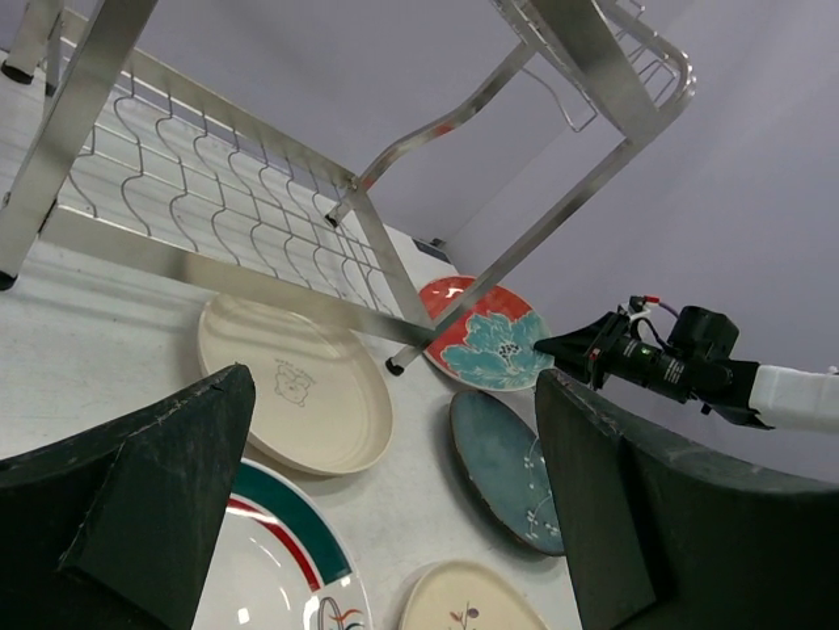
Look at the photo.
> distance left right from fingers to the cream plate at (459, 596)?
47 mm right.
> Would you say the white plate at (283, 571) is left or right of the gripper?
Left.
> How deep is the cream plate at (459, 596) relative to the fingertips, in the gripper's pointing direction?
Around 10 mm.
